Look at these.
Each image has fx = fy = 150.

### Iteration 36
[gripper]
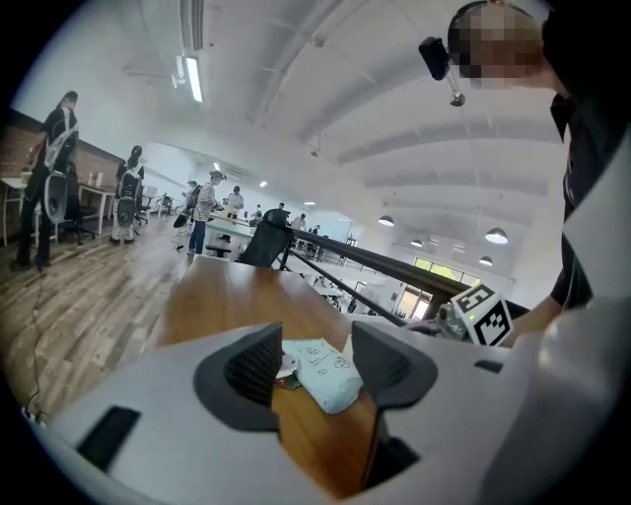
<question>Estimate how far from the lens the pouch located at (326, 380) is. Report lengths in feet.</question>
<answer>0.7</answer>
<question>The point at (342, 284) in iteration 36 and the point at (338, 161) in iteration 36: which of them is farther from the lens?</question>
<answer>point at (338, 161) in iteration 36</answer>

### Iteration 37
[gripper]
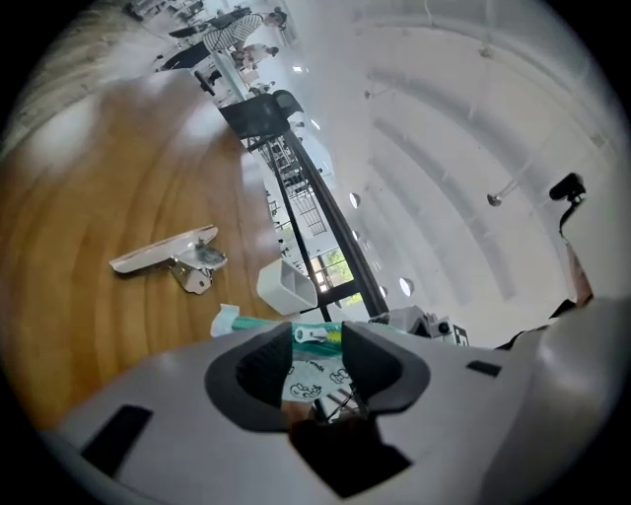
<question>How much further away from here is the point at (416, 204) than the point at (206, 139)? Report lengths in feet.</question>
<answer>10.9</answer>
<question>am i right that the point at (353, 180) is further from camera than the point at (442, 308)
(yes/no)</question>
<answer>yes</answer>
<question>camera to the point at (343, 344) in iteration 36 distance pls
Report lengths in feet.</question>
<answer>1.3</answer>
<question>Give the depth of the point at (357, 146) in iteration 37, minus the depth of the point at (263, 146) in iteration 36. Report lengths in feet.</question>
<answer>2.1</answer>

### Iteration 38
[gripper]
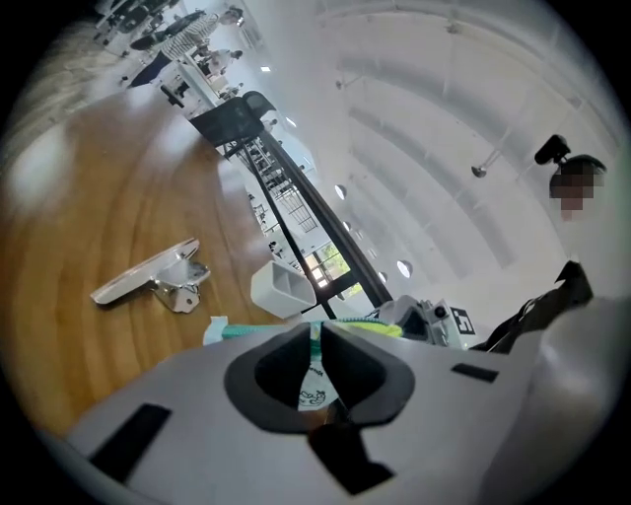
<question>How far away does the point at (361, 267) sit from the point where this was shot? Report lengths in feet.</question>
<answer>1.9</answer>
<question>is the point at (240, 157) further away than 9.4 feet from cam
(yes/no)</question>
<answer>yes</answer>
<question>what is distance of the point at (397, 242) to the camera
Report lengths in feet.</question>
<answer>15.6</answer>
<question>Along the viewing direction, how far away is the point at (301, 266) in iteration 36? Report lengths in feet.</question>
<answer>16.0</answer>
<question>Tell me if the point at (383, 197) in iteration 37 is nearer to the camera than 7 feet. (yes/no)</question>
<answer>no</answer>
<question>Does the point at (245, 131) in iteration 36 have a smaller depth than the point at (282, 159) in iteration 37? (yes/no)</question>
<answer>yes</answer>
